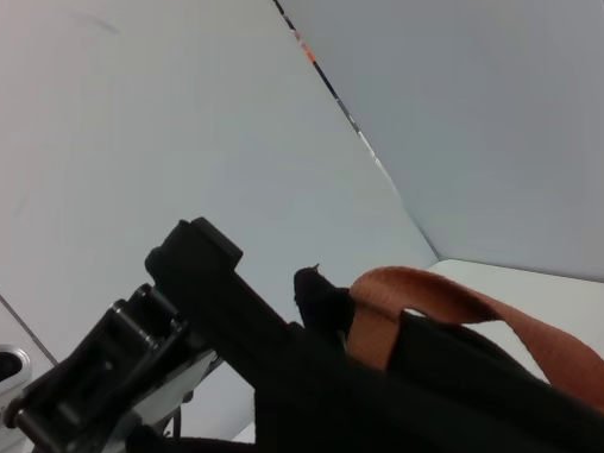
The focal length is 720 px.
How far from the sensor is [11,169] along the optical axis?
2.268ft

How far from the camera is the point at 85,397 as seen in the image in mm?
194

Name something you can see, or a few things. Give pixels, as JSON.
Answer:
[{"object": "orange handle", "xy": [446, 303]}]

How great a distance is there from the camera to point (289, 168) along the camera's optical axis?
0.79 metres

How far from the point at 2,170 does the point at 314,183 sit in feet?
1.04

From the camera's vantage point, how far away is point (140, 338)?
0.19 metres

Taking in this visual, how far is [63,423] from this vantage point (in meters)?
0.19

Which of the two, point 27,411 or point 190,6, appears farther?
point 190,6

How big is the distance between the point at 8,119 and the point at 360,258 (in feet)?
1.30

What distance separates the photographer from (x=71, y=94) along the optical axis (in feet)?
2.31

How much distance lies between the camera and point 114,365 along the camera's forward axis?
0.19 meters

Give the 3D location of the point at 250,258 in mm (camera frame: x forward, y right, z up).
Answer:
(785, -56, -35)

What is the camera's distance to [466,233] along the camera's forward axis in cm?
76.6

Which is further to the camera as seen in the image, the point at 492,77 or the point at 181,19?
the point at 181,19

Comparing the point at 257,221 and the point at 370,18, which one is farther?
the point at 257,221

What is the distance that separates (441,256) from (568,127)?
13.08 inches

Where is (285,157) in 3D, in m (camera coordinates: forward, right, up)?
(0.792, -0.018, 0.076)

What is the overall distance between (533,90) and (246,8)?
1.140 ft
